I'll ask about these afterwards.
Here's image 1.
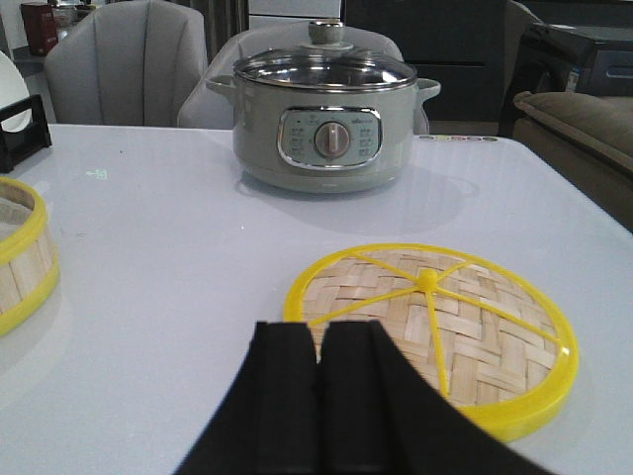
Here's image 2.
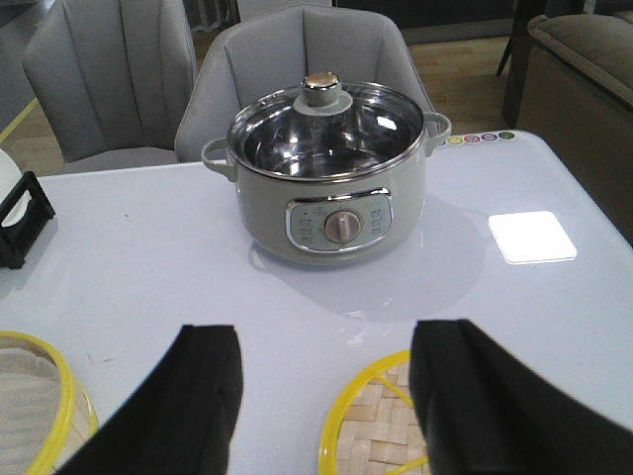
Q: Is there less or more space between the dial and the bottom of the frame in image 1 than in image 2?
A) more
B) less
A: A
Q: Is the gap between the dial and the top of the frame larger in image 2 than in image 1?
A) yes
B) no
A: A
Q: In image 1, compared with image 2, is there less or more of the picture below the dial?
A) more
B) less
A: A
